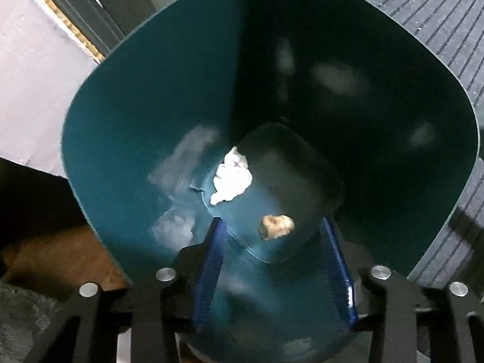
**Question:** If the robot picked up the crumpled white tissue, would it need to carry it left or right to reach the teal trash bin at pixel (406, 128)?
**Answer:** right

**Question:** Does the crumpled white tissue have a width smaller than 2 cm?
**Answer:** Nope

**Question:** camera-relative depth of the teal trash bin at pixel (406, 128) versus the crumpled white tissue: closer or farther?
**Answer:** closer

